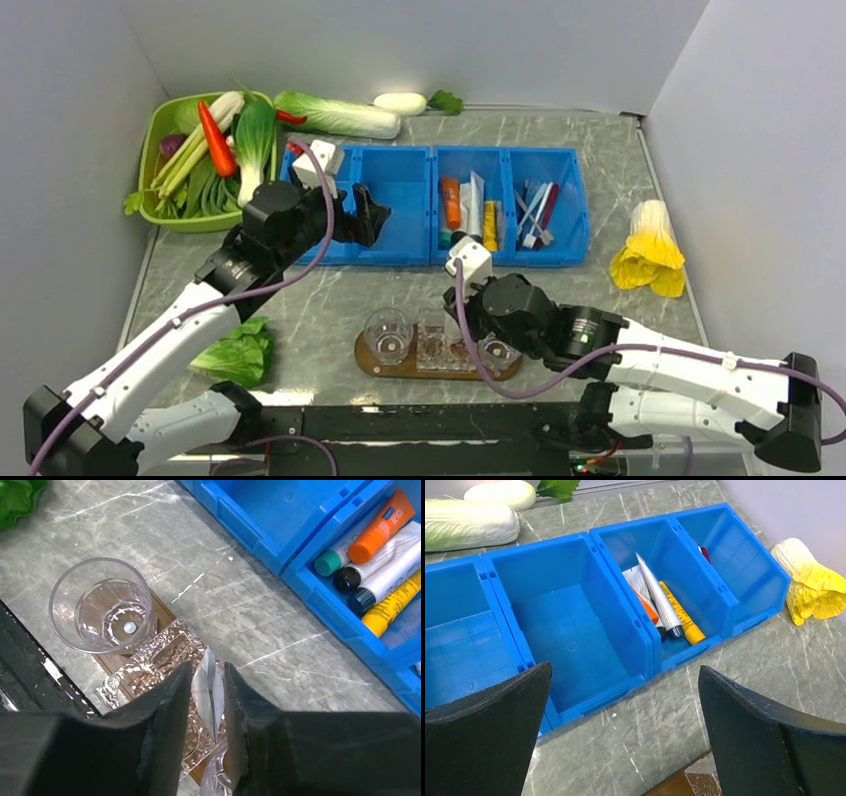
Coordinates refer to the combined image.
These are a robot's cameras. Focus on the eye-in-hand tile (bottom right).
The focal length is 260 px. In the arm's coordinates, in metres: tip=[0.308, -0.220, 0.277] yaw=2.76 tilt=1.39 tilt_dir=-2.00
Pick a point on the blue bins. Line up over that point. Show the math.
Blue bins: pixel (576, 644)
Going straight down, the gripper lands at: (586, 736)
Gap right in the picture ~ -0.031 m
Gap up in the picture ~ 0.141 m
Picture right, in the arm's axes = (cos(yaw), sin(yaw)) = (cos(2.76), sin(2.76)) = (-0.928, 0.372)
Picture up, in the arm's axes = (-sin(yaw), cos(yaw)) = (-0.372, -0.928)
Move = gap right * picture right + gap up * picture up = -0.031 * (-0.928, 0.372) + 0.141 * (-0.372, -0.928) = (-0.024, -0.142) m
Target = tip + move = (0.308, -0.220) + (-0.024, -0.142) = (0.284, -0.362) m
Length of the move = sqrt((-0.024)**2 + (-0.142)**2) = 0.144 m
Lined up already (within 0.02 m)? 0.144 >= 0.02, so no
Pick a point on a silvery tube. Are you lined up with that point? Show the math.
Silvery tube: pixel (663, 608)
Going straight down, the gripper lands at: (586, 736)
Gap right in the picture ~ 0.109 m
Gap up in the picture ~ 0.210 m
Picture right, in the arm's axes = (cos(yaw), sin(yaw)) = (cos(2.76), sin(2.76)) = (-0.928, 0.372)
Picture up, in the arm's axes = (-sin(yaw), cos(yaw)) = (-0.372, -0.928)
Move = gap right * picture right + gap up * picture up = 0.109 * (-0.928, 0.372) + 0.210 * (-0.372, -0.928) = (-0.179, -0.154) m
Target = tip + move = (0.308, -0.220) + (-0.179, -0.154) = (0.129, -0.374) m
Length of the move = sqrt((-0.179)**2 + (-0.154)**2) = 0.236 m
Lined up (within 0.02 m)? 0.236 >= 0.02, so no
